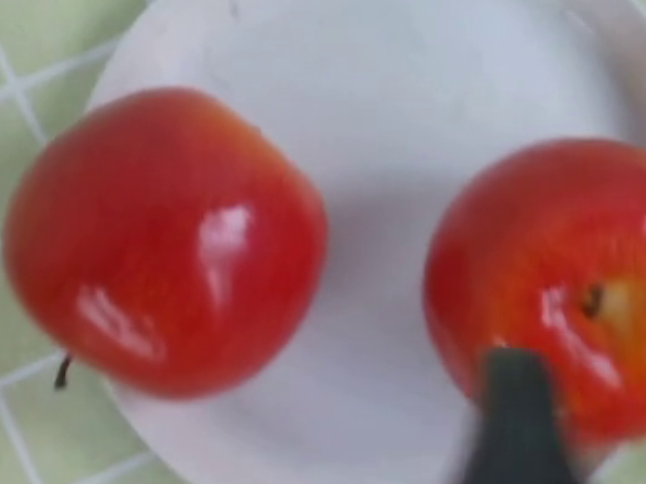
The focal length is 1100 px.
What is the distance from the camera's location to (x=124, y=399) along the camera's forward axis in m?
0.325

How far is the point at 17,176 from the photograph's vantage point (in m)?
0.344

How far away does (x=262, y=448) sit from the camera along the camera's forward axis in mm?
330

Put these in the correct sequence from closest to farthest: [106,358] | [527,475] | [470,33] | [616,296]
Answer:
[527,475] → [616,296] → [106,358] → [470,33]

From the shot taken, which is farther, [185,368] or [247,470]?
[247,470]

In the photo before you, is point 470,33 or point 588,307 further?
point 470,33

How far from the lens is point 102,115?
0.276 metres

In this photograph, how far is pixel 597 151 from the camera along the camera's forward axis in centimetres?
25.6

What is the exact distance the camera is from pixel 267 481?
1.071 feet

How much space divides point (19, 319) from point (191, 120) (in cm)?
11.2

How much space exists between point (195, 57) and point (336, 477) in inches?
5.18

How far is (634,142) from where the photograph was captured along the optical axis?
0.309 meters

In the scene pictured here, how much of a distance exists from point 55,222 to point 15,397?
10.4 cm

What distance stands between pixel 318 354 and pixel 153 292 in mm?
83

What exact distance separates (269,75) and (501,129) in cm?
7.1

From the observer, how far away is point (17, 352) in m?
0.347

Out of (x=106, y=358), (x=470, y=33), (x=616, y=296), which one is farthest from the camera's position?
(x=470, y=33)

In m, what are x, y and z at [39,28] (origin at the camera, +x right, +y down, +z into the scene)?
(-0.086, -0.065, 0.341)

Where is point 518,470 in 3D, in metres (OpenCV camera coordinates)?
(0.015, 0.018, 0.086)

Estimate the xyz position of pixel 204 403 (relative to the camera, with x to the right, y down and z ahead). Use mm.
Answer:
(-35, 48, 332)

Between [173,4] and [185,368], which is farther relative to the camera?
[173,4]

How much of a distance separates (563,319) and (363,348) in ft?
0.308

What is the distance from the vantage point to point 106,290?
260 millimetres
